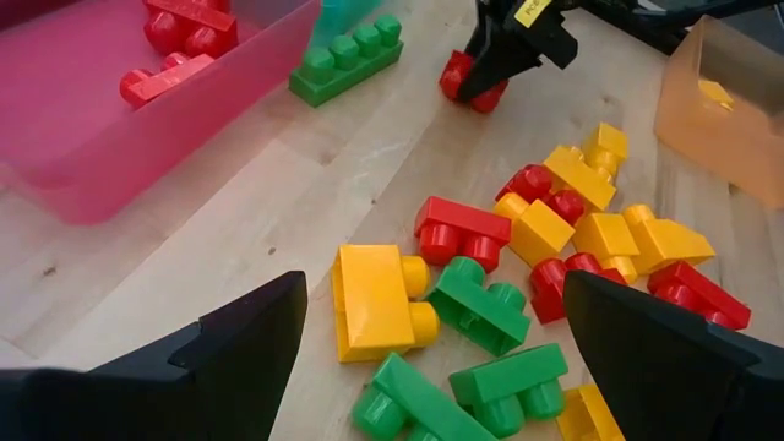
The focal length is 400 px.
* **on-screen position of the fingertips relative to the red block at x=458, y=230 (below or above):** below
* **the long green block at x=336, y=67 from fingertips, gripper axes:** 0.063 m to the left, 0.066 m up, 0.275 m forward
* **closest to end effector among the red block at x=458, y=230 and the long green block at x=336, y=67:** the red block
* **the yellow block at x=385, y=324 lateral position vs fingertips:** 0.016 m to the left
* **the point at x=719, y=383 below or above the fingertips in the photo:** below
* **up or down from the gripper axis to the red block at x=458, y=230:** down
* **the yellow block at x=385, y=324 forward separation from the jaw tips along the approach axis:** 0.098 m
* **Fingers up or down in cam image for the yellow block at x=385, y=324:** down
